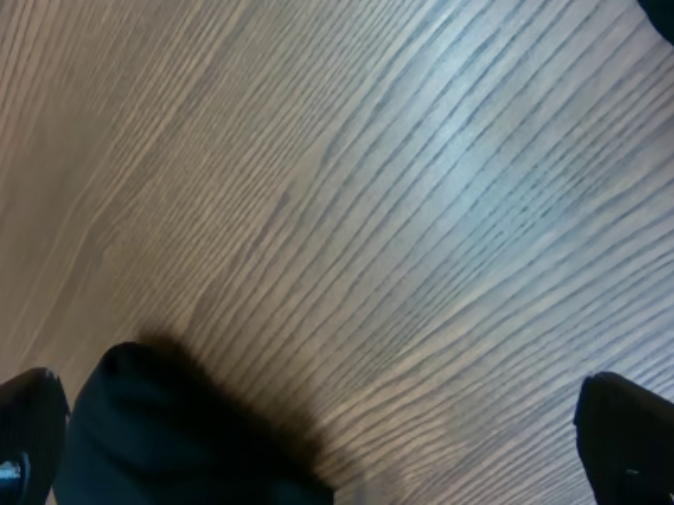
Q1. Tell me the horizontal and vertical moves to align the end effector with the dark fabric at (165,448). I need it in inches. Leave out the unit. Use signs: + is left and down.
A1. 4.1, 9.1

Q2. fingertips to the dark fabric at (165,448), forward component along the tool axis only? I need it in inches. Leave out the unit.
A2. 7.4

